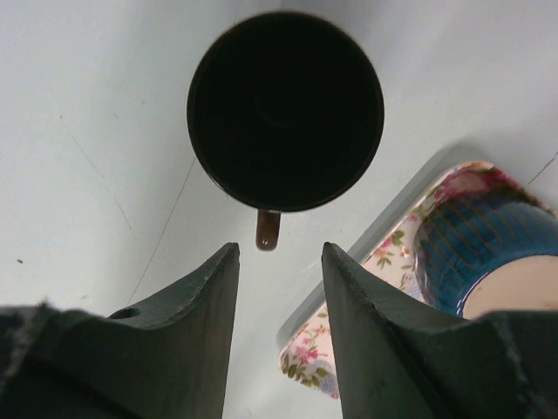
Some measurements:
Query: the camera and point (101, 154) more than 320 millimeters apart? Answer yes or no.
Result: no
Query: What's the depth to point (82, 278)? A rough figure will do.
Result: around 25 centimeters
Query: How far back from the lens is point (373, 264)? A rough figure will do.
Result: around 24 centimeters
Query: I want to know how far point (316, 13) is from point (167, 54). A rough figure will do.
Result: around 8 centimeters
